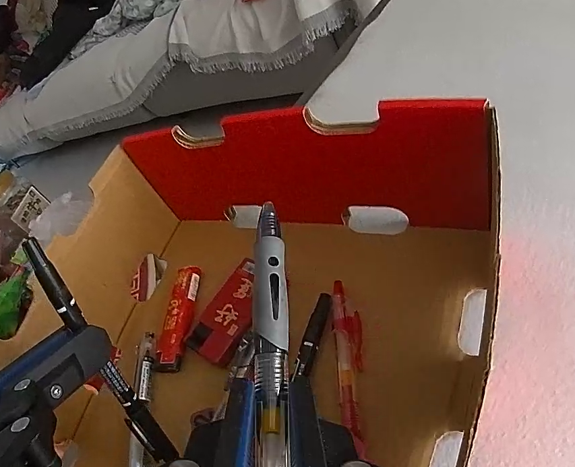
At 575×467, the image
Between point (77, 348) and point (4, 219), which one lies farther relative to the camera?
point (4, 219)

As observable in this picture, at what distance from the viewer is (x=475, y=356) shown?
17.8cm

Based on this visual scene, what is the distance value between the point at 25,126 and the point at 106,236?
6.287 feet

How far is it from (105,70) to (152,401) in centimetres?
141.1

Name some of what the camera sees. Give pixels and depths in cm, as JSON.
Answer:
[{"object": "grey pen", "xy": [273, 295], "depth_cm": 13.5}]

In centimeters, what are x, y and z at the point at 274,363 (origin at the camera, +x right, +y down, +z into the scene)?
(-0.4, 3.9, 11.9)

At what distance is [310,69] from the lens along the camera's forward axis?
1.05 metres

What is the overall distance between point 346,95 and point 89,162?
5.142 ft

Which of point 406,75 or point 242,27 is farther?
point 242,27

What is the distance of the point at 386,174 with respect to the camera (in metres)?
0.21

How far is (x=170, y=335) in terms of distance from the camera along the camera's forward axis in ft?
0.79

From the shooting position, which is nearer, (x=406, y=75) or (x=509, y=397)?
(x=509, y=397)

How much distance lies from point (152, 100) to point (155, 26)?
10.61 inches

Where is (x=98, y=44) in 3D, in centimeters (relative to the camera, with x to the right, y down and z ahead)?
(-73.5, -77.8, 141.9)

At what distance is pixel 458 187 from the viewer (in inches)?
7.87

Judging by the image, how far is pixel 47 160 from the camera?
192.0 centimetres

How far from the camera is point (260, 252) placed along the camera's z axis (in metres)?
0.15

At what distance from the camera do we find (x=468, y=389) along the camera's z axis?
17.0 centimetres
